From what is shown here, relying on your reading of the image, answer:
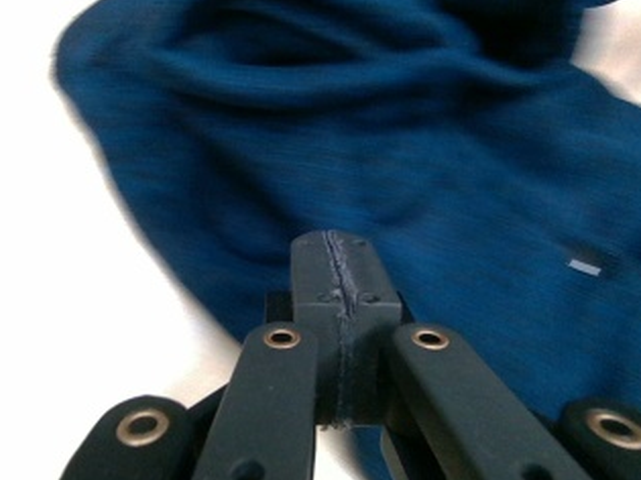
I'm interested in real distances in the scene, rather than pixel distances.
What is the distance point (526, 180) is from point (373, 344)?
0.450 feet

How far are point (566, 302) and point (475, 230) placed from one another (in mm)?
39

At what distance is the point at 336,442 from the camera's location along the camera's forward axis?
0.389 ft

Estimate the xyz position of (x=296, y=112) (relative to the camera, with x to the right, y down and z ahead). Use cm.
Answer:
(-1.0, -4.9, 17.0)

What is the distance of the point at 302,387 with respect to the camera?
62 millimetres

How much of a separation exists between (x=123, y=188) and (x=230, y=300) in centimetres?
6.0

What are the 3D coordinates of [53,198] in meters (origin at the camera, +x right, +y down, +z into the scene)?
(-0.094, -0.015, 0.148)

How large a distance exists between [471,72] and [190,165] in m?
0.12

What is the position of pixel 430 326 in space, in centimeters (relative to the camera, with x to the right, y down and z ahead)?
(1.9, 1.5, 7.8)

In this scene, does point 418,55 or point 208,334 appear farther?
point 418,55

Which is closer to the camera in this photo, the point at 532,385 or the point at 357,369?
the point at 357,369

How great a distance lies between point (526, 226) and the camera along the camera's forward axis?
17.6 cm

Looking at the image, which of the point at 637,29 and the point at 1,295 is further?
the point at 637,29

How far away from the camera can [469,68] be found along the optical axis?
0.18 m

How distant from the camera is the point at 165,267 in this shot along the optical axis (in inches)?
5.45

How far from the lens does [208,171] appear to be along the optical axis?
16.2 cm

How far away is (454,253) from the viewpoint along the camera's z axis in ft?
0.53

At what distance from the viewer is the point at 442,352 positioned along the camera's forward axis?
7.0cm

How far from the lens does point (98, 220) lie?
0.15 m

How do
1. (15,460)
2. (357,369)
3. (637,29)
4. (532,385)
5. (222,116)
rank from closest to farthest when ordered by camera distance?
1. (357,369)
2. (15,460)
3. (532,385)
4. (222,116)
5. (637,29)

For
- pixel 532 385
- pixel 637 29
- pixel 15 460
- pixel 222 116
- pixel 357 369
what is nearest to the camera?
pixel 357 369

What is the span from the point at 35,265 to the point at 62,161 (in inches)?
1.60

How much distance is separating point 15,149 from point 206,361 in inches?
4.15
